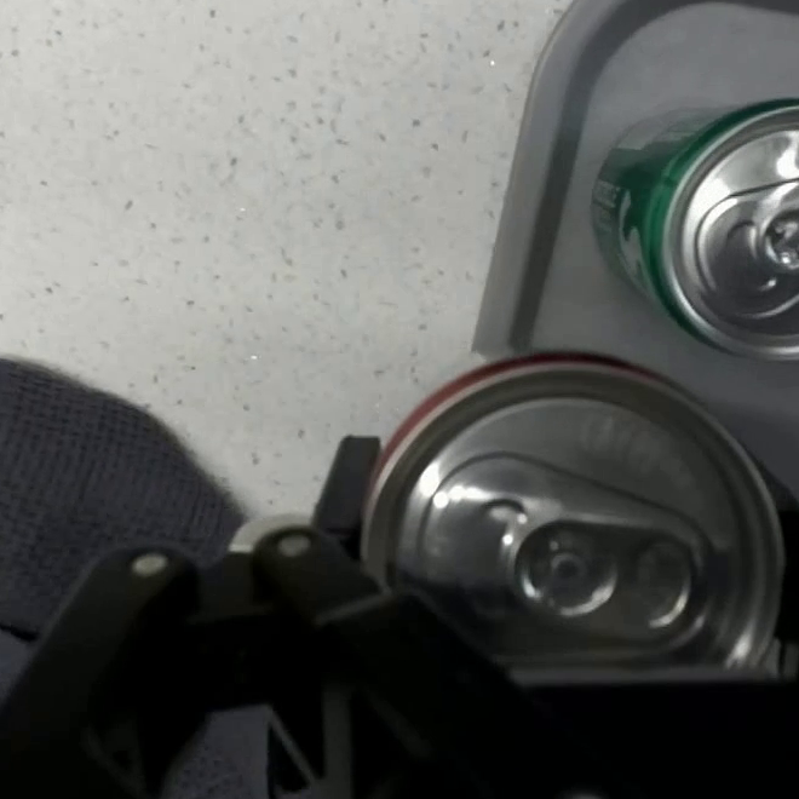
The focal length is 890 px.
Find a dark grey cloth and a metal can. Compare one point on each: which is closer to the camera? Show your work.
Dark grey cloth: pixel (45, 478), depth ≈ 30.8 cm
Metal can: pixel (760, 200), depth ≈ 18.9 cm
Depths: 18.9 < 30.8
Closer: metal can
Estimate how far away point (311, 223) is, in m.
0.299
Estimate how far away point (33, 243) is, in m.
0.311
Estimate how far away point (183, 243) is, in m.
0.306
